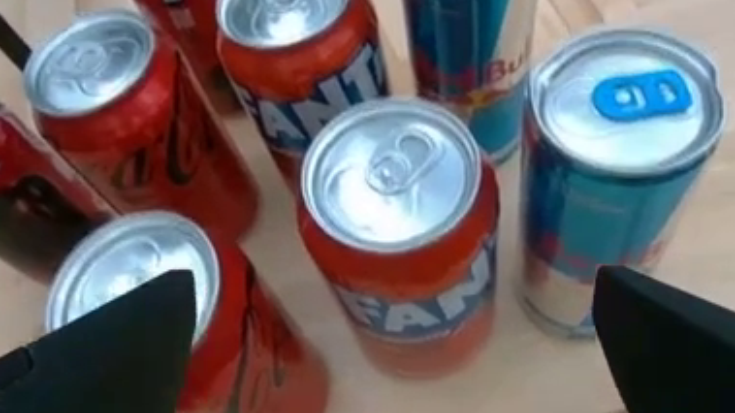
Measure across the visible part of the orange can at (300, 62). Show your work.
True size ≈ 6.2 cm
Opposite edges: (238, 97), (376, 20)
Size in pixels = √((376 − 238)² + (97 − 20)²) = 158 px
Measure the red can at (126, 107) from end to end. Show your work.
True size ≈ 12.6 cm
Opposite edges: (54, 34), (247, 228)
Size in pixels = √((247 − 54)² + (228 − 34)²) = 274 px
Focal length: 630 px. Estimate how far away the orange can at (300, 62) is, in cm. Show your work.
Depth = focal length × true size / size in pixels = 630 × 6.2 / 158 = 24.7 cm
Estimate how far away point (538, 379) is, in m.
0.269
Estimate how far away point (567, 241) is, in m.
0.204
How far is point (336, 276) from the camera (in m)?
0.195
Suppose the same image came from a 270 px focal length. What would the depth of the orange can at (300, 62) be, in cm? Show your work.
Depth = focal length × true size / size in pixels = 270 × 6.2 / 158 = 10.6 cm
